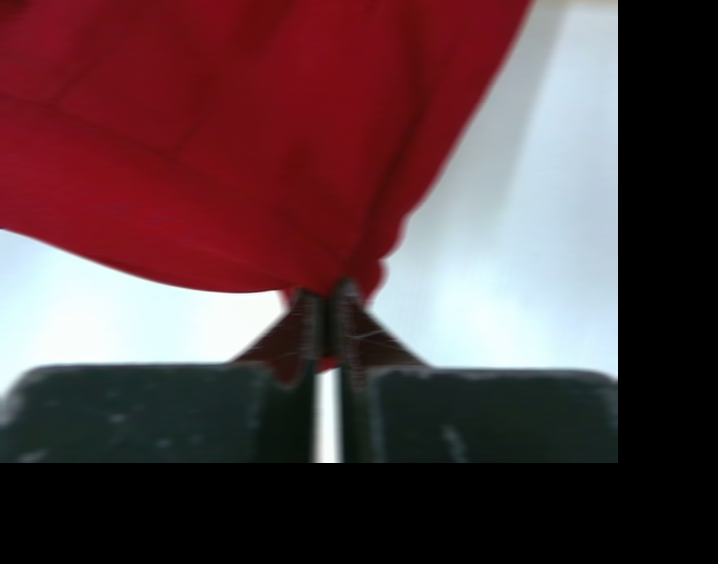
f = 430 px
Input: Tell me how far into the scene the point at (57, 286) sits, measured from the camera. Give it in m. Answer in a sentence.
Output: The range from the camera to the point at (57, 286) is 0.376m.
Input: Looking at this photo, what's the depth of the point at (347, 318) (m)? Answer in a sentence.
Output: The distance from the camera to the point at (347, 318) is 0.102m.
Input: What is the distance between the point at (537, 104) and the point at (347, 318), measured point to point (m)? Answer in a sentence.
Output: A straight line from the point at (537, 104) to the point at (347, 318) would be 0.239m long.
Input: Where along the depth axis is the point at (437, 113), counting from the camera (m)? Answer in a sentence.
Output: The distance between the camera and the point at (437, 113) comes out to 0.193m.
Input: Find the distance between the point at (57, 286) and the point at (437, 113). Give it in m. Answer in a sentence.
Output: In the real scene, the point at (57, 286) and the point at (437, 113) are separated by 0.341m, point to point.
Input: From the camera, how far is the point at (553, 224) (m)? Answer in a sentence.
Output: The camera is separated from the point at (553, 224) by 0.268m.
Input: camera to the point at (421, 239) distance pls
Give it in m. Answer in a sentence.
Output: The point at (421, 239) lies at roughly 0.291m from the camera.
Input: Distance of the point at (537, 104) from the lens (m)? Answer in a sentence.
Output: From the lens, the point at (537, 104) is about 0.269m away.
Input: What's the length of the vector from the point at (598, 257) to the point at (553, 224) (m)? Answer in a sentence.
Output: From the point at (598, 257) to the point at (553, 224) it is 0.034m.
